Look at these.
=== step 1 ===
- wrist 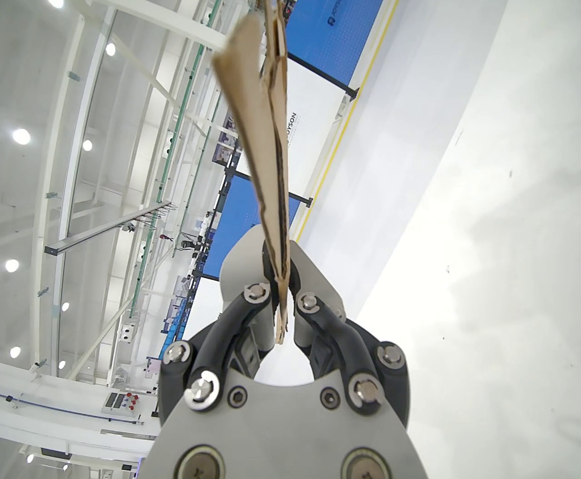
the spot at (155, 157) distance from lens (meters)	4.42
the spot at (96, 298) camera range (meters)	4.32
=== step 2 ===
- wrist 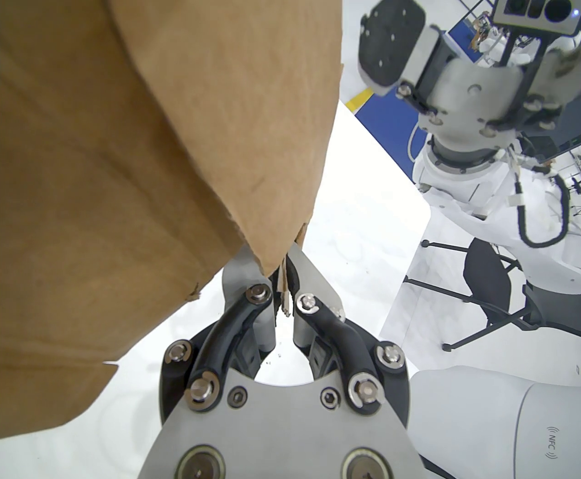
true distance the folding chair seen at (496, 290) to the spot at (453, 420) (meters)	1.29
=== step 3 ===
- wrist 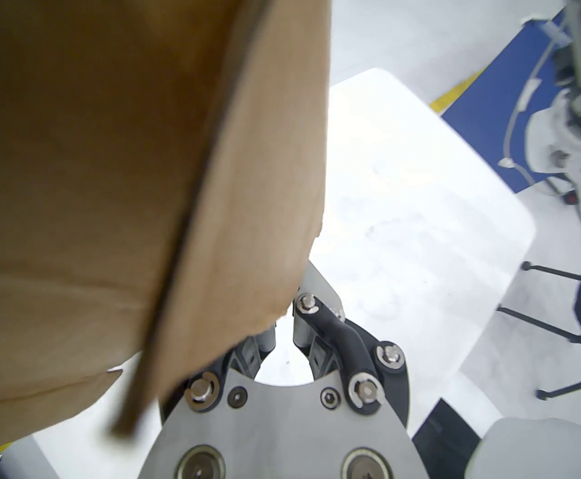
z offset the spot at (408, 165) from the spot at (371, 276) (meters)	0.10
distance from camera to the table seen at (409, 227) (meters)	0.44
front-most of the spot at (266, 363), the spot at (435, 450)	spot at (266, 363)
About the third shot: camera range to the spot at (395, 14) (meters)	2.13
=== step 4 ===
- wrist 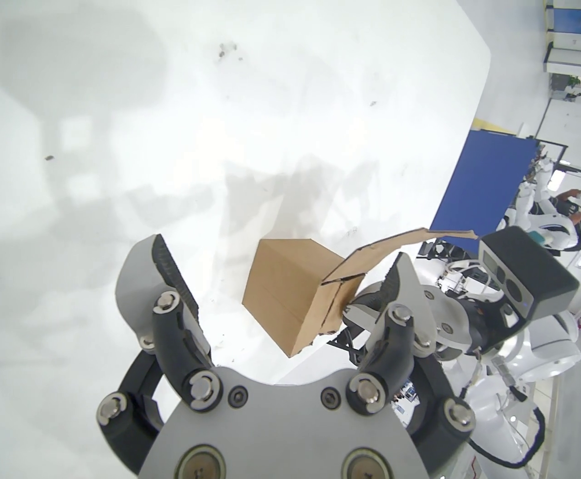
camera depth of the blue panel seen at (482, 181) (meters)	1.16
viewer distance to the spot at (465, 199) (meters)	1.23
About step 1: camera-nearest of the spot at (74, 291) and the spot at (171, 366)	spot at (171, 366)
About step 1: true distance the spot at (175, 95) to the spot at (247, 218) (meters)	3.32
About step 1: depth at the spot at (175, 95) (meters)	4.15
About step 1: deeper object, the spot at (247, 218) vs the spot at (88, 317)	spot at (88, 317)
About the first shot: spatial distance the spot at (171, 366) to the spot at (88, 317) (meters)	6.19
